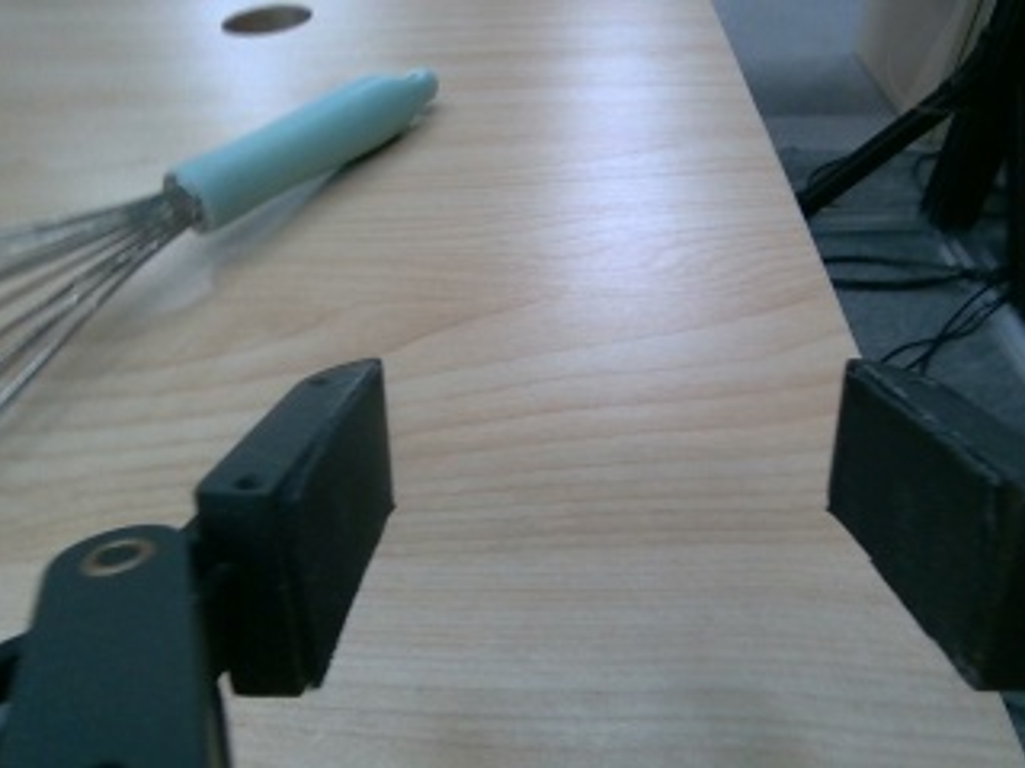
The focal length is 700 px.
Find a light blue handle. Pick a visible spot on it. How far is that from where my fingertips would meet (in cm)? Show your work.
Where the fingertips would meet: pixel (626, 424), depth ~ 11.2 cm
Light blue handle: pixel (344, 123), depth ~ 25.3 cm
Ahead = object depth - fingertip depth = 25.3 - 11.2 = 14.1 cm
Right of the fingertips ~ -9.2 cm
Down from the fingertips ~ -10.2 cm
Total distance = sqrt(ahead**2 + right**2 + down**2) = sqrt(14.1**2 + (-9.2)**2 + (-10.2)**2) = 19.7 cm
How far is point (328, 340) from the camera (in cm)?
19.9
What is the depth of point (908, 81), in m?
1.673
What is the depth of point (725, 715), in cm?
12.7
